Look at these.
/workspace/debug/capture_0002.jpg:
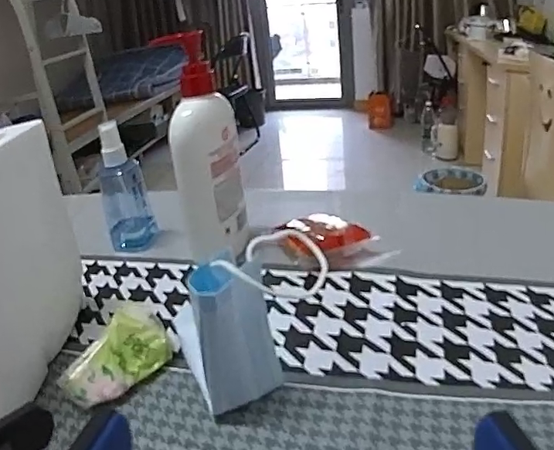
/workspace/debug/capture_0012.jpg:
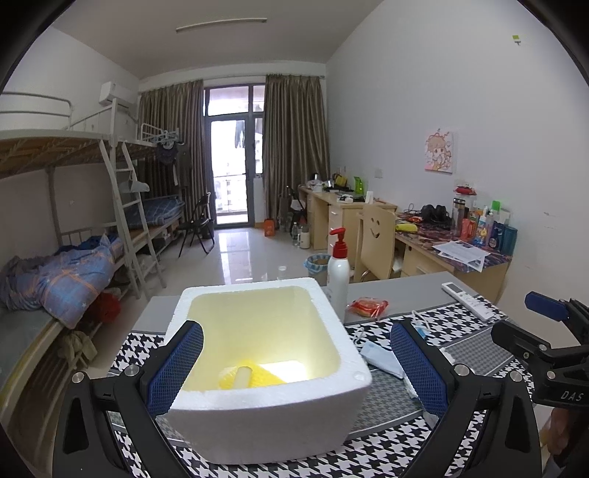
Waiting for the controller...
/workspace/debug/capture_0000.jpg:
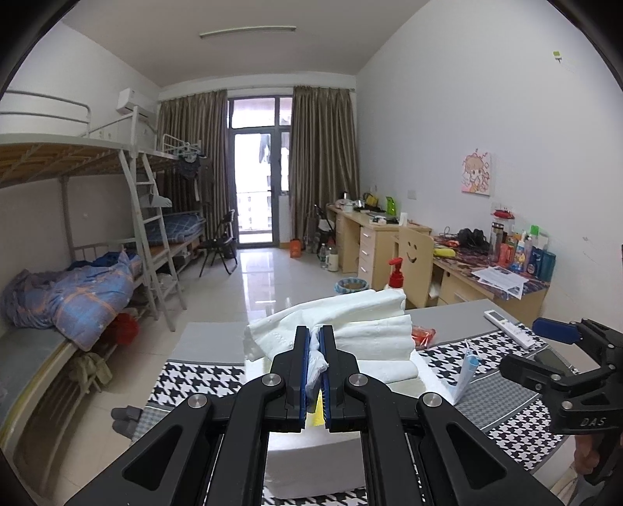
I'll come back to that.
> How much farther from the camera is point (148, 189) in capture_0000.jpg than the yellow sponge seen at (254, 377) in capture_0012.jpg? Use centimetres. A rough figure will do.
126
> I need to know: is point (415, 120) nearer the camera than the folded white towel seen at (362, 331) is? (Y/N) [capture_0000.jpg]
N
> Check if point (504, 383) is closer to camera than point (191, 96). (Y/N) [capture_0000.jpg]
Y
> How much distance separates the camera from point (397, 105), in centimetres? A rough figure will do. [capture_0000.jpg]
217
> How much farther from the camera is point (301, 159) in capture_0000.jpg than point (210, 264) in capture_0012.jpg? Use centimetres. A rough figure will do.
96
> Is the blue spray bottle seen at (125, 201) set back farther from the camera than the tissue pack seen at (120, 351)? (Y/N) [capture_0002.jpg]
Y
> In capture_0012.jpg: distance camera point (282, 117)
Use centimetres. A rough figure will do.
326
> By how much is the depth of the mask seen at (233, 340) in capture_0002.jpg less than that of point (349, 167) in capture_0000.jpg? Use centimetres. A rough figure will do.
338
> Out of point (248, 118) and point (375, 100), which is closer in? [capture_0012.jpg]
point (375, 100)
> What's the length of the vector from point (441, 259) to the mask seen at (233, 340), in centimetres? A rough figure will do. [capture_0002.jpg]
22
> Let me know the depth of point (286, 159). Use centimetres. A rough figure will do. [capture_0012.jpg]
354
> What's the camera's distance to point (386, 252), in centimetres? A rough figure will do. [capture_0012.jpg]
120
